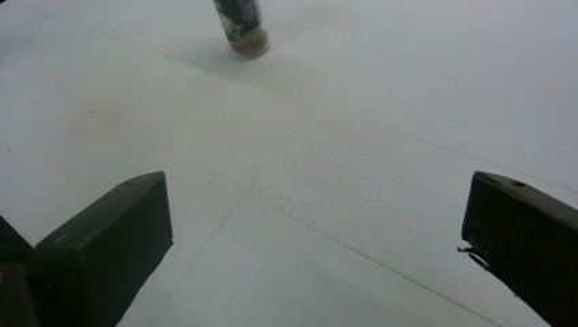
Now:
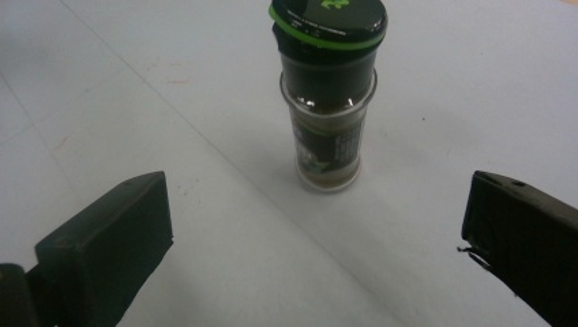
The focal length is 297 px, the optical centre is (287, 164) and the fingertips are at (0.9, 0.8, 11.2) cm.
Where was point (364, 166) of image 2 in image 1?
[273, 40]
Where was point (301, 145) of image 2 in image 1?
[223, 16]
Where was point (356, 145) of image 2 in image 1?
[254, 8]
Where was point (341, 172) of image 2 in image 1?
[253, 34]
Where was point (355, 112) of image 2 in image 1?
out of view
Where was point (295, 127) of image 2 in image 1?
[215, 3]
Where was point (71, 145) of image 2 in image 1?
[68, 82]
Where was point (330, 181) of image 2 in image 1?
[249, 45]
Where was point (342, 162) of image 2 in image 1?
[251, 24]
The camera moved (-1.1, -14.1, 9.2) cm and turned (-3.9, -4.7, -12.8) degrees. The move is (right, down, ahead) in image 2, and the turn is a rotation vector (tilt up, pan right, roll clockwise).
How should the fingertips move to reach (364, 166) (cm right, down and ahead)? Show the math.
Same point in image 1: (273, 40)
Lens distortion: small
With the camera's turn undone = (273, 40) rotated by (3.9, 4.7, 12.8) degrees = (328, 18)
Shift in y = 18 − 166 = -148 px
Pixels from centre = 18 − 164 = -146 px
Depth = (focal length × move down − pixels from centre × move ahead) / shift = (297 × (-14.1) − (-146) × 9.2) / (-148) = (-4187.7 − (-1343.2)) / (-148) = -2844.5 / (-148) = 19.2 cm
Right of the camera = (x − centre x) × depth / focal length = (364 − 287) × 19.2 / 297 = 5.0 cm
Down from the camera = (y − centre y) × depth / focal length = (166 − 164) × 19.2 / 297 = 0.1 cm
Offset = (right, down, depth) − fingertips = (5.0, 0.1, 19.2) − (0.9, 0.8, 11.2) = (4.1, -0.7, 8.0) cm
Between the fingers? no
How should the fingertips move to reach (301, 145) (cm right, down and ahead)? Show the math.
Same point in image 1: (223, 16)
Lens distortion: small
With the camera's turn undone = (223, 16) rotated by (3.9, 4.7, 12.8) degrees = (283, -17)
Shift in y = -17 − 145 = -162 px
Pixels from centre = -17 − 164 = -181 px
Depth = (focal length × move down − pixels from centre × move ahead) / shift = (297 × (-14.1) − (-181) × 9.2) / (-162) = (-4187.7 − (-1665.2)) / (-162) = -2522.5 / (-162) = 15.6 cm
Right of the camera = (x − centre x) × depth / focal length = (301 − 287) × 15.6 / 297 = 0.7 cm
Down from the camera = (y − centre y) × depth / focal length = (145 − 164) × 15.6 / 297 = -1.0 cm
Offset = (right, down, depth) − fingertips = (0.7, -1.0, 15.6) − (0.9, 0.8, 11.2) = (-0.2, -1.8, 4.4) cm
Between the fingers? no
